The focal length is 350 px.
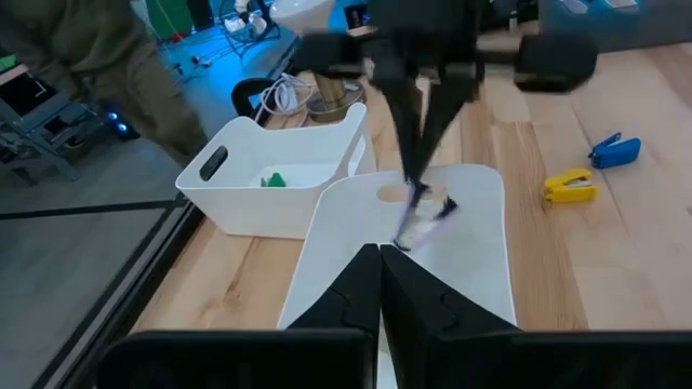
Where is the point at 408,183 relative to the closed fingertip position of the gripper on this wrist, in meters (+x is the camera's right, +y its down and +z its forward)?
(0.034, -0.030, 0.147)

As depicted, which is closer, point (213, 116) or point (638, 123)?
point (638, 123)

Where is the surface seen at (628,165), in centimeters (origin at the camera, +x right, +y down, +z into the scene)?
(25.5, -3.0, 31.5)

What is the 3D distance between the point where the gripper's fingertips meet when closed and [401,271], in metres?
0.026

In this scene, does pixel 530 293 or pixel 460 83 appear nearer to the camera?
pixel 460 83

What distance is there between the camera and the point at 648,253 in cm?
25.2

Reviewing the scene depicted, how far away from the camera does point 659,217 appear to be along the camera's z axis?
270 millimetres

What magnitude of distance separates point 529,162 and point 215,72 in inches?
154.90

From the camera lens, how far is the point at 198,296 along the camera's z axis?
13.92 inches

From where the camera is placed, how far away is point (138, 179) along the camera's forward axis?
8.188 feet

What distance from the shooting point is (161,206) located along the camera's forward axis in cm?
213.9

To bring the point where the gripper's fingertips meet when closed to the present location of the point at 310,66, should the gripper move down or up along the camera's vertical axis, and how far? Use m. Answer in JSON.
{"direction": "up", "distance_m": 0.113}

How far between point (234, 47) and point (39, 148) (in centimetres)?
211.0

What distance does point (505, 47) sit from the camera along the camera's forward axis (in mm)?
218

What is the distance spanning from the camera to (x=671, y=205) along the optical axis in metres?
0.274

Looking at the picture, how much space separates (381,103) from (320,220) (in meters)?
0.321

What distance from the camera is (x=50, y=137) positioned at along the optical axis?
296.3 centimetres

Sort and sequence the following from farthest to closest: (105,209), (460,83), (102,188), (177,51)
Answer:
1. (177,51)
2. (102,188)
3. (105,209)
4. (460,83)

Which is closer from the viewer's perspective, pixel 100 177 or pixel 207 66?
pixel 100 177

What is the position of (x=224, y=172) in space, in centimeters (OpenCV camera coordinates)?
(-15.4, -3.2, 43.6)

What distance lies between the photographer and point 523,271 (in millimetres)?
271

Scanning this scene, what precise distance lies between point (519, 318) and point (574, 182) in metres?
0.138

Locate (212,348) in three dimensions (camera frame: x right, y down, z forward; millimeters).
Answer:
(-14, 15, 35)

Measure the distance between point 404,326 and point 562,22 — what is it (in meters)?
0.525

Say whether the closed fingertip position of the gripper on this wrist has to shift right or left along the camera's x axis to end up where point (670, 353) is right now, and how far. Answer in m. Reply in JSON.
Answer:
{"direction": "right", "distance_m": 0.023}

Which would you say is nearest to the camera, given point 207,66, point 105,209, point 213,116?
point 105,209
